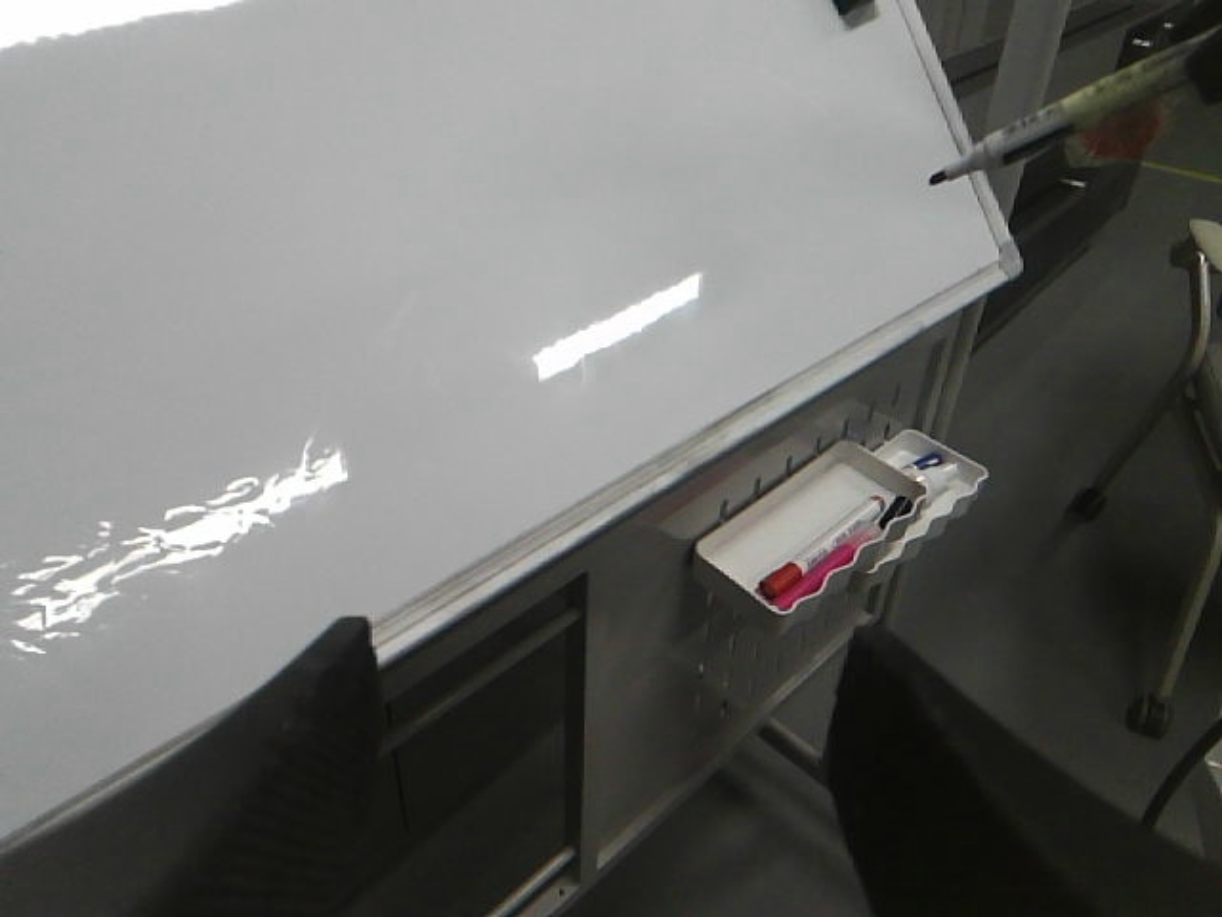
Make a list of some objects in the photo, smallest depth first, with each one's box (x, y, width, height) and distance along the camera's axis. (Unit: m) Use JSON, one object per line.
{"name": "whiteboard", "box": [0, 0, 1014, 837], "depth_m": 0.424}
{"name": "red marker", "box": [758, 495, 128, 105], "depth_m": 0.674}
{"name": "white plastic tray", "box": [693, 441, 231, 189], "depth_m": 0.679}
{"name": "pink marker", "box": [771, 497, 142, 114], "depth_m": 0.702}
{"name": "white plastic tray", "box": [855, 430, 134, 156], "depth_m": 0.849}

